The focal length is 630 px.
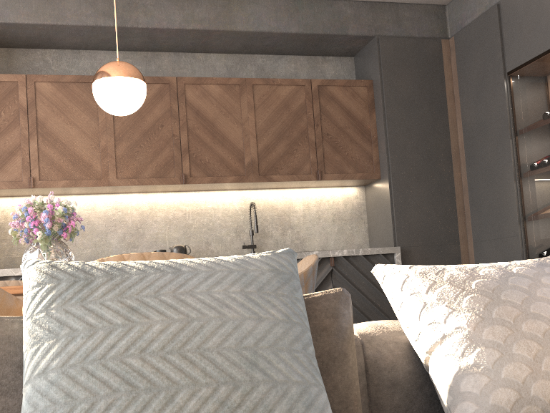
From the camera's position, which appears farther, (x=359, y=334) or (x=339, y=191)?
(x=339, y=191)

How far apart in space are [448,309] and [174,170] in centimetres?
387

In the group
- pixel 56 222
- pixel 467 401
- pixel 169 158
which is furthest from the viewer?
pixel 169 158

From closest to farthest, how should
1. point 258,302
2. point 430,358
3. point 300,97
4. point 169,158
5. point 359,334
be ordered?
point 258,302 → point 430,358 → point 359,334 → point 169,158 → point 300,97

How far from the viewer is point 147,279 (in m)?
1.10

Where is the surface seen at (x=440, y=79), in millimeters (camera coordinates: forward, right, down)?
(5560, 1430, -1093)

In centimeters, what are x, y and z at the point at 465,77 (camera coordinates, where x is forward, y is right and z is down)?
(541, 159, -107)

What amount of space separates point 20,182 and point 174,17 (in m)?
1.73

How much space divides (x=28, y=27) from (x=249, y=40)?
1.73 m

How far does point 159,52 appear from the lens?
17.9 ft

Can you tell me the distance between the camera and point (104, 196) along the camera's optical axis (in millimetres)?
5145

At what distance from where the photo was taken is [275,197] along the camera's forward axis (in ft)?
18.2

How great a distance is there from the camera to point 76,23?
480cm

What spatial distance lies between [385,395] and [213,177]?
12.5ft

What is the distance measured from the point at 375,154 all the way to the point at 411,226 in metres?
0.69

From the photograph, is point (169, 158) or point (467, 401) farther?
point (169, 158)

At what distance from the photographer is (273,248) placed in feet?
17.9

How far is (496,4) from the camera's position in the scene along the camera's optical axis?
4.98m

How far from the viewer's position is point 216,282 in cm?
111

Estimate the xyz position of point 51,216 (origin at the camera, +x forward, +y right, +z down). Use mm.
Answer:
(2597, -927, 42)

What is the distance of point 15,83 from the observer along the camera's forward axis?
475cm

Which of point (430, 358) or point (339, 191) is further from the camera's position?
point (339, 191)

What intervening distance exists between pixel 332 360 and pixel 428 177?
172 inches
